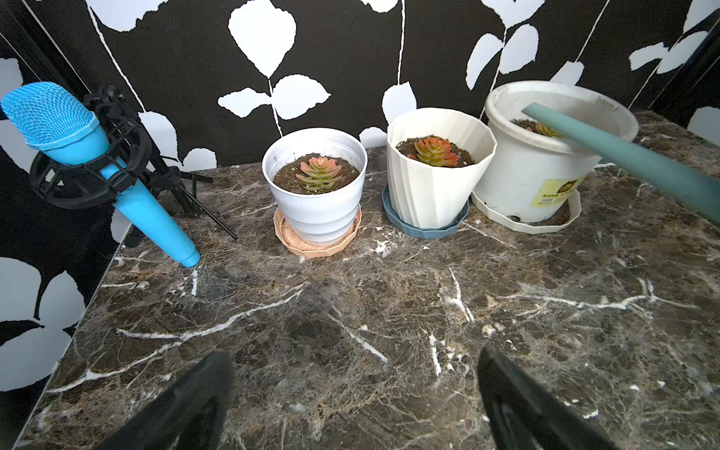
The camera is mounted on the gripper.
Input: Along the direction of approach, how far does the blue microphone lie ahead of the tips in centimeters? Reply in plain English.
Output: The gripper's remaining advance to be level with the blue microphone is 14.9 centimetres.
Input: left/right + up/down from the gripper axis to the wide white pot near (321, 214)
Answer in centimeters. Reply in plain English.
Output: The in-plane displacement from the gripper axis to the wide white pot near (321, 214) amounts to 3.8 centimetres to the left and 4.3 centimetres down.
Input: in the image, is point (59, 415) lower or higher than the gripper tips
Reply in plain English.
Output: Point (59, 415) is lower in the image.
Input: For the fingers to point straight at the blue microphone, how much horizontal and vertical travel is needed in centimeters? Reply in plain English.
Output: The end effector points straight at the blue microphone after shifting 23.5 centimetres to the left and 5.6 centimetres up.
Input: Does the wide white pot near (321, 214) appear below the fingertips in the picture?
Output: No.
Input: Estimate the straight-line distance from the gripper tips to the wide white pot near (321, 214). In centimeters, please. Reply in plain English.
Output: Measured from the fingertips, the wide white pot near (321, 214) is 21.4 centimetres away.
